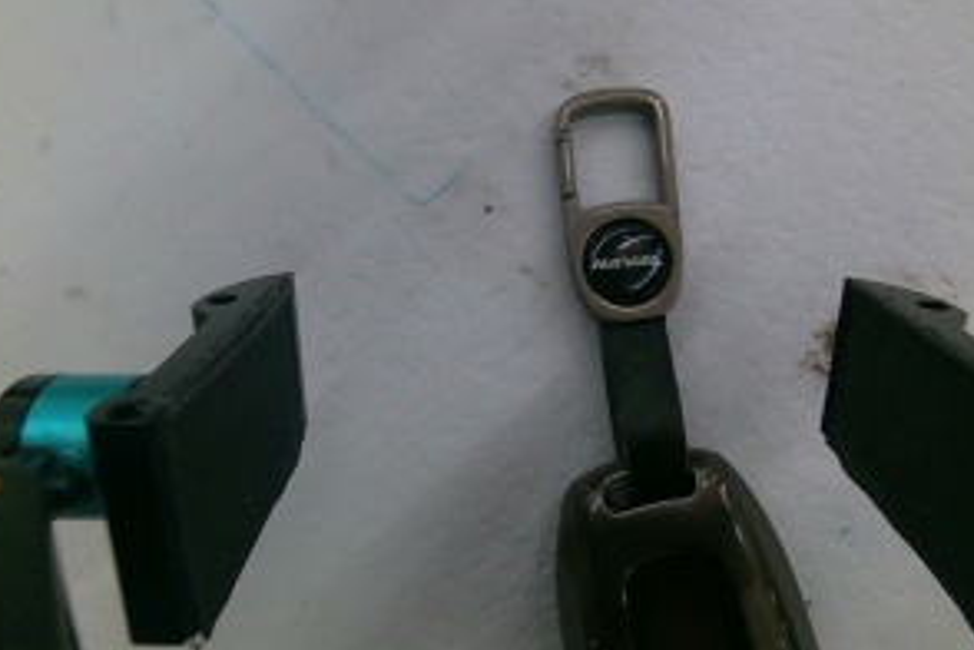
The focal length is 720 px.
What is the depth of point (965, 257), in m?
0.134
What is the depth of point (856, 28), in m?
0.137
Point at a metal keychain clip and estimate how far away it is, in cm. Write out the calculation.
Pixel: (624, 237)
Edge pixels: (607, 89), (633, 317)
Span in pixels = √((633 − 607)² + (317 − 89)²) = 229 px
True span ≈ 4.3 cm
Depth = focal length × true span ÷ span in pixels = 720 × 4.3 ÷ 229 = 13.5 cm
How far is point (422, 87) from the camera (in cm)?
14.2
